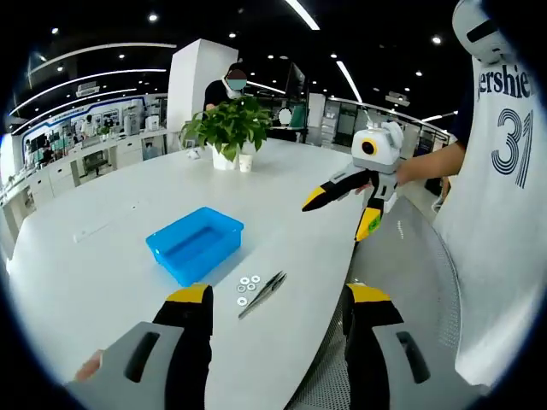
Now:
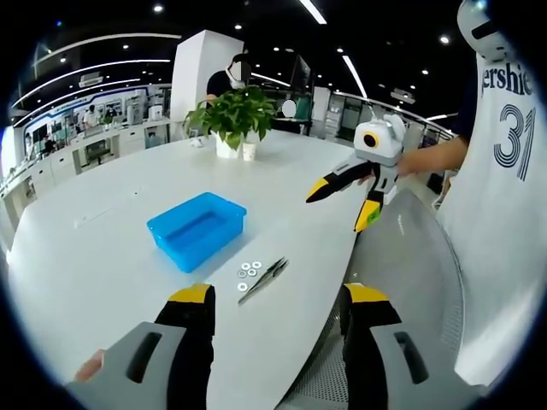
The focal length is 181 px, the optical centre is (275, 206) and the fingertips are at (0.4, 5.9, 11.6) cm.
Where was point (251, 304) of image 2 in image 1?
[251, 317]
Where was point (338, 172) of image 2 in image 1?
[335, 180]
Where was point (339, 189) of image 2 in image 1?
[337, 198]
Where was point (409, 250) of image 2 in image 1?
[409, 258]
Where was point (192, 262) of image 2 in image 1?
[192, 278]
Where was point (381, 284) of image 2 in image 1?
[382, 287]
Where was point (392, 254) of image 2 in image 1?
[392, 263]
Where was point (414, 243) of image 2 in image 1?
[413, 251]
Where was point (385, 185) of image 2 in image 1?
[385, 192]
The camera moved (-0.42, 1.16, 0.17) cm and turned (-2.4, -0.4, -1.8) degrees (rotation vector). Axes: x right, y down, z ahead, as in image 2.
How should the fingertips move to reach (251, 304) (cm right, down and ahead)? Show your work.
Match in image 1: (251, 317)
Lens distortion: too large to triangulate
Depth ≈ 23.4 cm
Right of the camera ≈ -3.6 cm
Down from the camera ≈ 14.3 cm
Offset = (right, down, depth) − fingertips = (-3.6, 14.3, 23.4) − (0.4, 5.9, 11.6) = (-4.0, 8.4, 11.8) cm
Between the fingers? no
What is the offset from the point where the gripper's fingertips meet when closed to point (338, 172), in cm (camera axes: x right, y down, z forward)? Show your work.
Match in image 1: (335, 180)
Lens distortion: small
Corrected for the turn = (335, 180) rotated by (2.4, 0.4, 1.8) degrees = (338, 174)
Parallax in y = 174 − 172 = 2 px, too small to triangulate
Depth ≈ 29.0 cm
Right of the camera ≈ 10.6 cm
Down from the camera ≈ -5.8 cm
Offset = (right, down, depth) − fingertips = (10.6, -5.8, 29.0) − (0.4, 5.9, 11.6) = (10.2, -11.7, 17.4) cm
Between the fingers? no
